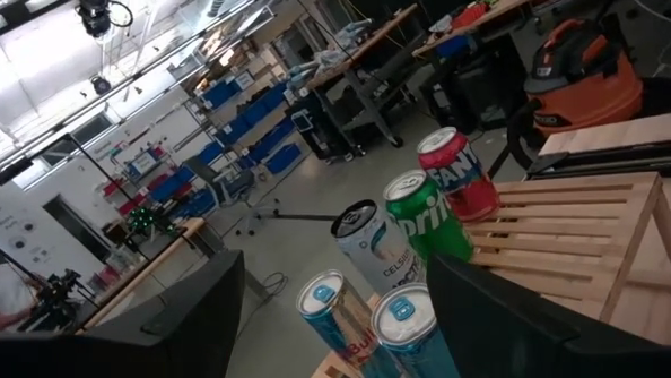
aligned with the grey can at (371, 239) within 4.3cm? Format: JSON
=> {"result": false}
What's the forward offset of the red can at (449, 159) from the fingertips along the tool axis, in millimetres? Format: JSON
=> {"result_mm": 344}
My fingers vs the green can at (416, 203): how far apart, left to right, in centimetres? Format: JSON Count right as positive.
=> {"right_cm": 10.3}
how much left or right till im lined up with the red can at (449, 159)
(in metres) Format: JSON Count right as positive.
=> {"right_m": 0.157}
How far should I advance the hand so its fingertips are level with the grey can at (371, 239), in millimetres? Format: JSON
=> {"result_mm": 214}
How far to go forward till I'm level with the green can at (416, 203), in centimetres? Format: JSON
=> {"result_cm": 28.2}
